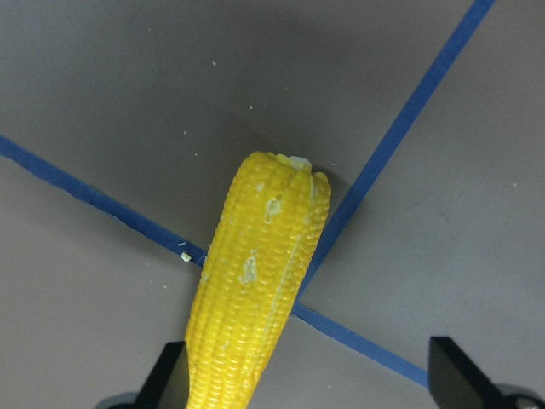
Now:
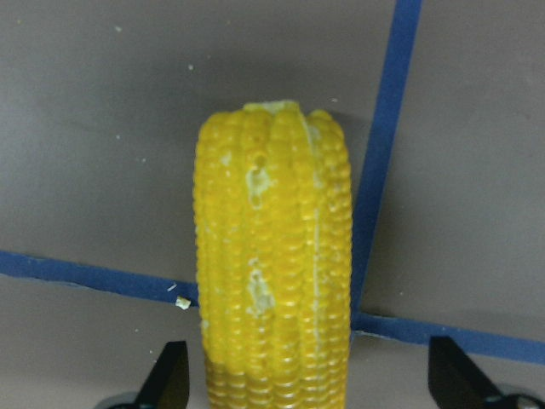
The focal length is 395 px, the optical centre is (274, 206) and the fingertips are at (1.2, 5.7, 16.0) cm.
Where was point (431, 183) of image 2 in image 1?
[374, 238]
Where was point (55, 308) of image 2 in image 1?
[97, 229]
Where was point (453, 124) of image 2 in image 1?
[401, 207]
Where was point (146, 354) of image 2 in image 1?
[148, 284]
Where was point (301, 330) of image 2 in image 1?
[265, 300]
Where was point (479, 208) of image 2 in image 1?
[397, 264]
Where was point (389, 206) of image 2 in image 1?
[342, 242]
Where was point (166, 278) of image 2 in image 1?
[180, 236]
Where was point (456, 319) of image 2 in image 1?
[356, 328]
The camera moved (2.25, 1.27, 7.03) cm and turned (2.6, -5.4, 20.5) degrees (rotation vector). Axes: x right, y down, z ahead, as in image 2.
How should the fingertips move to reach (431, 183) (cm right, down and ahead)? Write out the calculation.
In image 1: (374, 238)
Lens distortion: small
Corrected for the turn = (374, 238) rotated by (-2.6, 5.4, -20.5) degrees = (423, 212)
Shift in y = 212 - 183 = 29 px
Pixels from centre = 212 - 206 = 6 px
Depth = (focal length · move down - pixels from centre · move ahead) / shift = (395 · 1.27 - 6 · 7.03) / 29 = (501.65 - 42.18) / 29 = 459.47 / 29 = 15.8 cm
Right of the camera = (x - centre x) · depth / focal length = (431 - 274) · 15.8 / 395 = 6.3 cm
Down from the camera = (y - centre y) · depth / focal length = (183 - 206) · 15.8 / 395 = -0.9 cm
Offset = (right, down, depth) - fingertips = (6.3, -0.9, 15.8) - (1.2, 5.7, 16.0) = (5.1, -6.6, -0.2) cm
Would the fingertips close on that exact spot? no
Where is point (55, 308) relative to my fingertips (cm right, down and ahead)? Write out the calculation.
In image 1: (97, 229)
Lens distortion: small
Corrected for the turn = (97, 229) rotated by (-2.6, 5.4, -20.5) degrees = (160, 298)
Shift in x = 160 - 55 = 105 px
Pixels from centre = 160 - 274 = -114 px
Depth = (focal length · move right - pixels from centre · move ahead) / shift = (395 · 2.25 - (-114) · 7.03) / 105 = (888.75 - (-801.42)) / 105 = 1690.17 / 105 = 16.1 cm
Right of the camera = (x - centre x) · depth / focal length = (55 - 274) · 16.1 / 395 = -8.9 cm
Down from the camera = (y - centre y) · depth / focal length = (308 - 206) · 16.1 / 395 = 4.2 cm
Offset = (right, down, depth) - fingertips = (-8.9, 4.2, 16.1) - (1.2, 5.7, 16.0) = (-10.1, -1.5, 0.1) cm
Would the fingertips close on that exact spot? no
